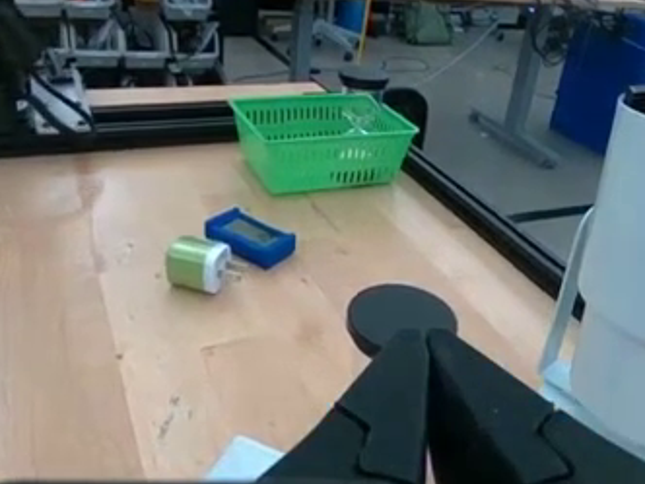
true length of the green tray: 15 cm
